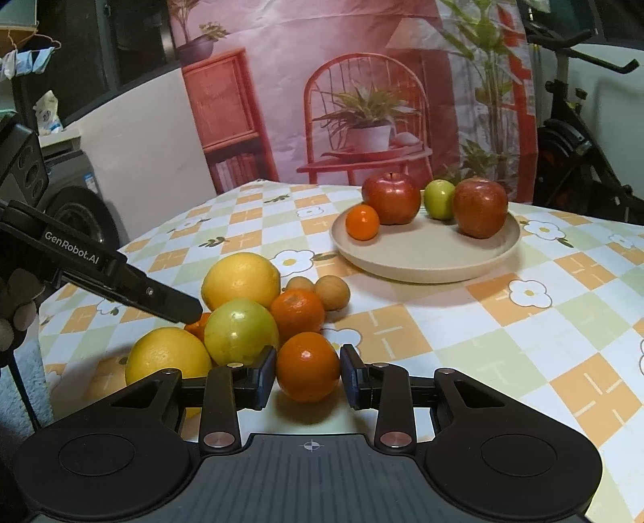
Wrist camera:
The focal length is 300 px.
[request] Of the spot at pixel 384,241 and the spot at pixel 178,474, which has the smaller depth?
[reply] the spot at pixel 178,474
[request] How much distance separates the camera from the spot at pixel 494,134?
[reply] roughly 33.1 inches
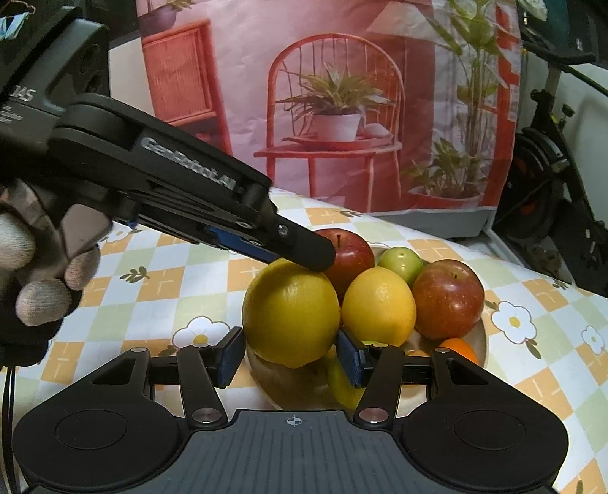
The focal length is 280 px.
[request] Of the spot at pixel 474,207 and the spot at pixel 59,266, which has the smaller depth?
[reply] the spot at pixel 59,266
[request] How much distance separates the camera from the spot at pixel 203,177?
[reply] roughly 3.4 inches
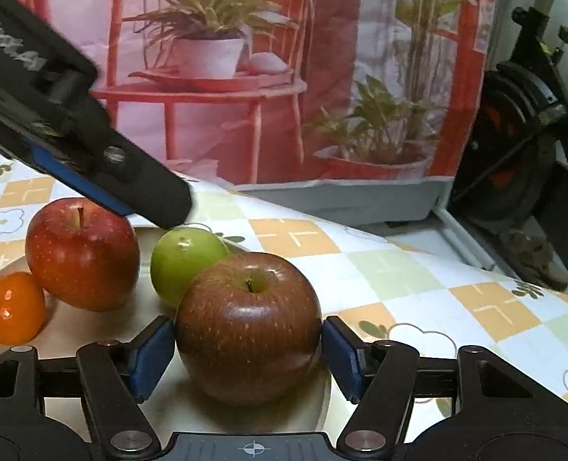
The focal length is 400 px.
[request] Of the spot at pixel 96,261 and the spot at pixel 13,412, which has the smaller depth?
[reply] the spot at pixel 13,412
[request] How much distance separates the camera from the spot at pixel 39,73?
[reply] roughly 2.8 inches
